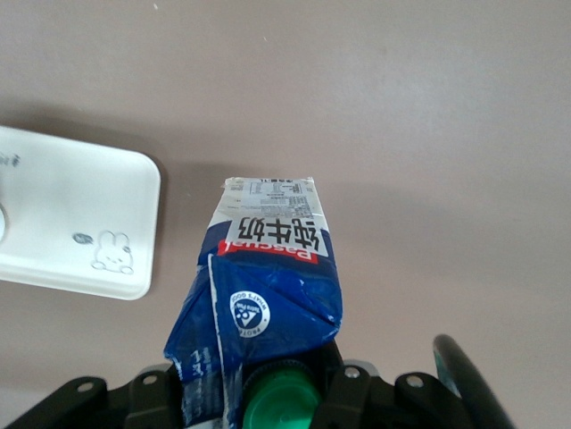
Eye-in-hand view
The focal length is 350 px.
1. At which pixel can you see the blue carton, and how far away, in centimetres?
(x=267, y=277), 12 cm
